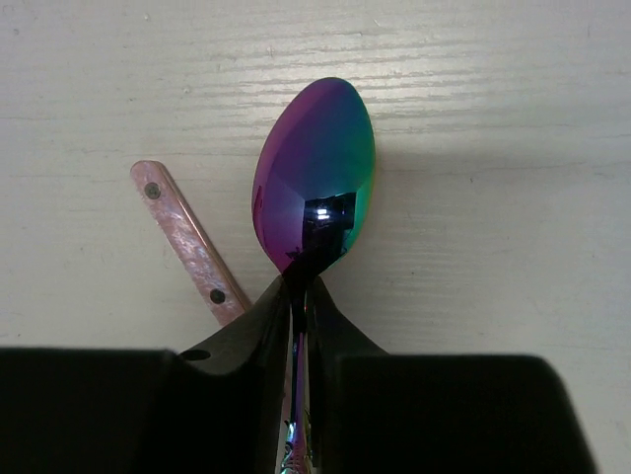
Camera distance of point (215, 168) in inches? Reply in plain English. The depth is 5.7 inches.
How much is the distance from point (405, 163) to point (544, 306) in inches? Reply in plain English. Estimated: 3.0 inches.
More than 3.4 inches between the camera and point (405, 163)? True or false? True.
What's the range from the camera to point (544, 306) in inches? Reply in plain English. Roughly 5.8 inches from the viewpoint.
